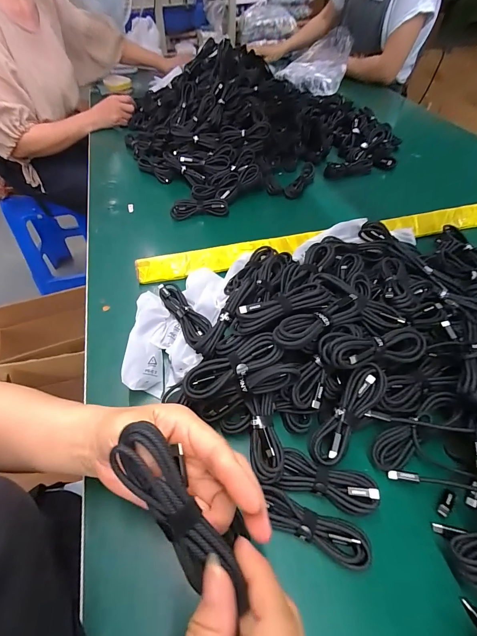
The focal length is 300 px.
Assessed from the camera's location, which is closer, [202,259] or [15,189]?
[202,259]

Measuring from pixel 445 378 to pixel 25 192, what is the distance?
4.026ft

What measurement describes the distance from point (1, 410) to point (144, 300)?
20.9cm

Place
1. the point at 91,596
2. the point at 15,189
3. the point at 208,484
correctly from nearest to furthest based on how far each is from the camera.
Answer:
1. the point at 208,484
2. the point at 91,596
3. the point at 15,189

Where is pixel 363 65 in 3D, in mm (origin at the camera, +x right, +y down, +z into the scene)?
(438, -901, 1106)

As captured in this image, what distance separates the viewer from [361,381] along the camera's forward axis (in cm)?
32.9

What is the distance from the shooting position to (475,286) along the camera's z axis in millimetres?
460

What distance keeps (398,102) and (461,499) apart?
1.297 metres

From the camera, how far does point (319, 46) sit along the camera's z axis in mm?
1056

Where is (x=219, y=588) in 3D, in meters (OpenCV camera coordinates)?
(-0.010, 0.132, 0.152)

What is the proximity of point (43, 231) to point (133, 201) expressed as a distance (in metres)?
1.146

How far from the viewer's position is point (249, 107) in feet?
2.245

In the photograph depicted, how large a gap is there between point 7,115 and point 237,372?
2.881ft

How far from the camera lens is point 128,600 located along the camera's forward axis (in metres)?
0.260

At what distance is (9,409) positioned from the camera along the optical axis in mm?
264

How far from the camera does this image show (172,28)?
4.864 feet

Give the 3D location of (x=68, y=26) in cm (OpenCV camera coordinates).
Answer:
(-57.2, -97.8, 95.8)

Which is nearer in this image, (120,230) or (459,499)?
(459,499)

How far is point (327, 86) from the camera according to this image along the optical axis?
3.142 feet

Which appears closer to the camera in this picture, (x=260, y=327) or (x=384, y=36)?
(x=260, y=327)

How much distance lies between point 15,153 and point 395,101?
1.255m

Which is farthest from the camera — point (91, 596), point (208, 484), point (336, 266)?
point (336, 266)

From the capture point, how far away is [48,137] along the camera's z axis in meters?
0.783
